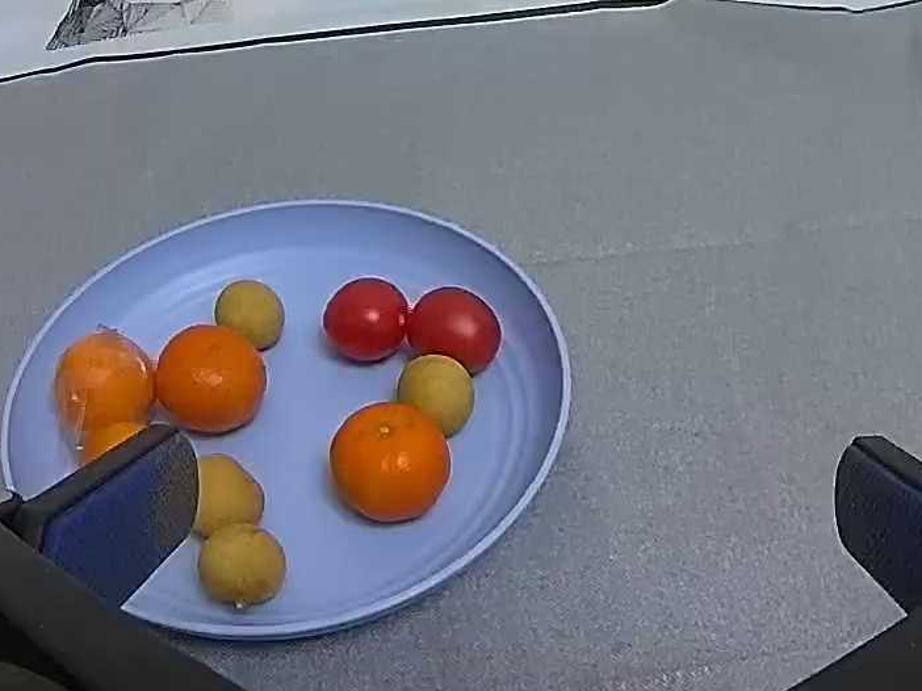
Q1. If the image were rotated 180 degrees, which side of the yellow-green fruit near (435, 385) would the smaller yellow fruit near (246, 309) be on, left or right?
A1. Right.

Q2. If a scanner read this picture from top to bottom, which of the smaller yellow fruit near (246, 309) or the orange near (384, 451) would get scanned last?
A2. The orange.

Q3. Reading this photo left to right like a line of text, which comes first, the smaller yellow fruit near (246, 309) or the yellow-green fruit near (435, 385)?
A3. The smaller yellow fruit.

